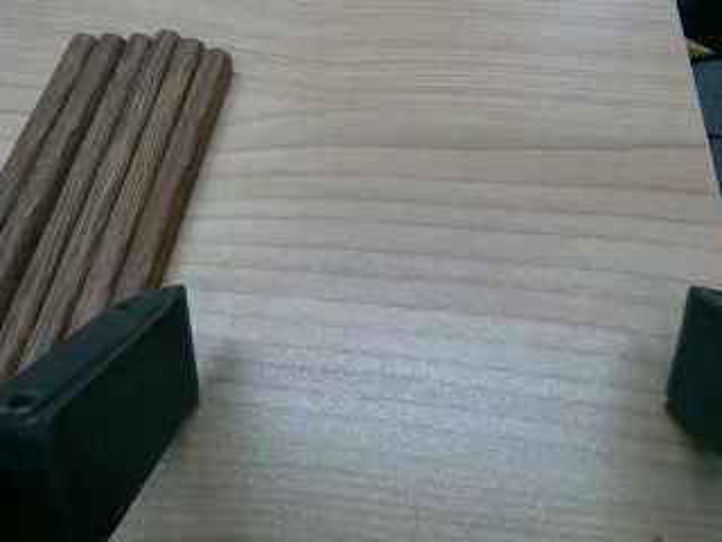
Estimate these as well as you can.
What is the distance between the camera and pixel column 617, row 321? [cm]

~10.0 centimetres

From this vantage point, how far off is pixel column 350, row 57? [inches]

~5.5 inches

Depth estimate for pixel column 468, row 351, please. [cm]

~10.0 centimetres

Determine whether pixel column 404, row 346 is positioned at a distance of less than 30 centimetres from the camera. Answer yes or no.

Yes

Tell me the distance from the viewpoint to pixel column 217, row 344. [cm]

~10.3 centimetres

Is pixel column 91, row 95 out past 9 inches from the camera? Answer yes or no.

No

